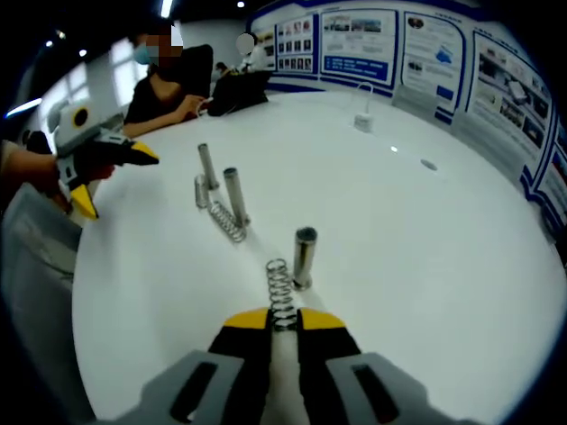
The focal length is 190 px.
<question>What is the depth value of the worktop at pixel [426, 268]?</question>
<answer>132 mm</answer>
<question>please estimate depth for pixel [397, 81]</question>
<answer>1378 mm</answer>
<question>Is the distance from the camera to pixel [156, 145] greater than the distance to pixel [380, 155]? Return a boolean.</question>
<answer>True</answer>
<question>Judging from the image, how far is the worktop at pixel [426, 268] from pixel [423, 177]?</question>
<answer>182 mm</answer>
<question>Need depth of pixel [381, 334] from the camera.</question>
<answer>99 mm</answer>
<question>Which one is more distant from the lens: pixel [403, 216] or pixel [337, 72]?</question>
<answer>Pixel [337, 72]</answer>
